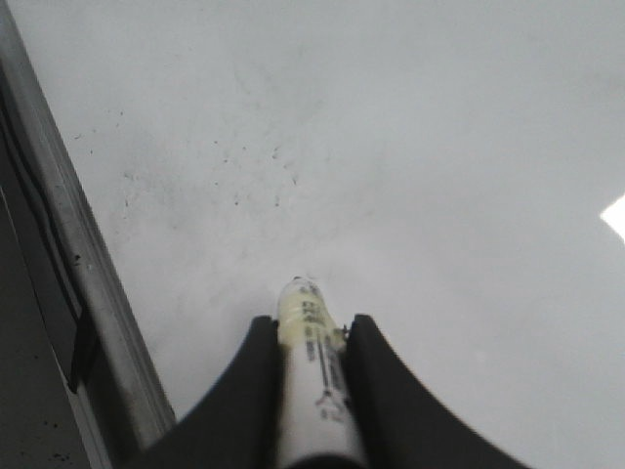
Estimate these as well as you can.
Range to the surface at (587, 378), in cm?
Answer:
about 19.3cm
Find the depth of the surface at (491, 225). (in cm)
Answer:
about 21.8cm
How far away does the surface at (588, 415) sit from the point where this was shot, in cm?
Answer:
about 19.0cm
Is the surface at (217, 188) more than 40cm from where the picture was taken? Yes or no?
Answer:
no
